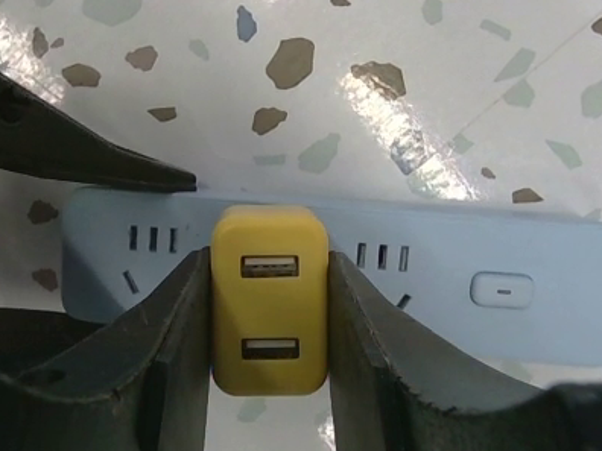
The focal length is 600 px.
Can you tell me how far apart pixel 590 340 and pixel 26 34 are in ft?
0.701

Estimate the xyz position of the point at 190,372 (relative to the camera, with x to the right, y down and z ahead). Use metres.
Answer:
(-0.021, 0.028, 0.113)

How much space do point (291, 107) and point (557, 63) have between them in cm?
8.9

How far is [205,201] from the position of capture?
0.181m

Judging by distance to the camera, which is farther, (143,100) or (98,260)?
(143,100)

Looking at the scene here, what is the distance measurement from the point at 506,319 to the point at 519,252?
0.021 meters

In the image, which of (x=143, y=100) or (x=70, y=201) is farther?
(x=143, y=100)

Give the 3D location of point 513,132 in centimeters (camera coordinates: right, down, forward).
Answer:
(7.1, -3.1, 20.2)

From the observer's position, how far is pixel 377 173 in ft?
0.674

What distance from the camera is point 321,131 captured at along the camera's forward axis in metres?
0.204

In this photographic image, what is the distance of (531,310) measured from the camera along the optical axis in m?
0.187

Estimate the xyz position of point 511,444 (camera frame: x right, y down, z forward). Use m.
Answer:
(0.015, 0.015, 0.043)

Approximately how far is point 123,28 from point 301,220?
0.381 feet

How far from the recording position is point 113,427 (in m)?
0.062

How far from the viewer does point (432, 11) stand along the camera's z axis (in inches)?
7.78

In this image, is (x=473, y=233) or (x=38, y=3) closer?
(x=473, y=233)

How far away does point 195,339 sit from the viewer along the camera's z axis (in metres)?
0.117

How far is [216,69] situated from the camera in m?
0.203

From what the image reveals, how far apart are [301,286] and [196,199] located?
0.207 feet

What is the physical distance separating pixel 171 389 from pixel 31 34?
0.163 m

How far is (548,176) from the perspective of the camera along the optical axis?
8.01 inches
